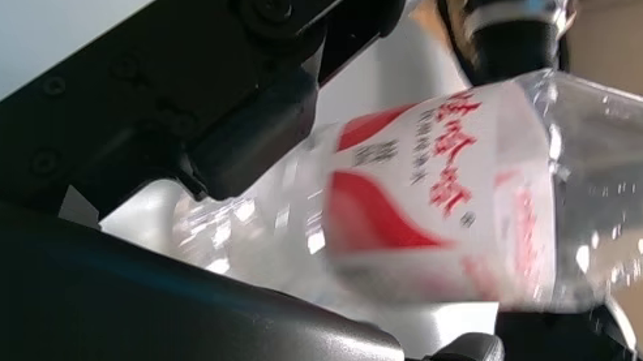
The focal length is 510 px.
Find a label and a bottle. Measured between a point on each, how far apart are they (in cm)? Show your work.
Label: at (440, 213), depth: about 16.3 cm
Bottle: at (547, 188), depth: about 15.1 cm
Gap in the image plane: about 3.1 cm
Depth gap = 16.3 - 15.1 = 1.2 cm
Distance = sqrt(gap in the image plane^2 + depth gap^2) = sqrt(3.1^2 + 1.2^2) = 3.3 cm
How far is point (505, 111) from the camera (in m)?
0.16
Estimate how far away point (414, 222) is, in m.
0.17
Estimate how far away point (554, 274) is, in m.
0.16
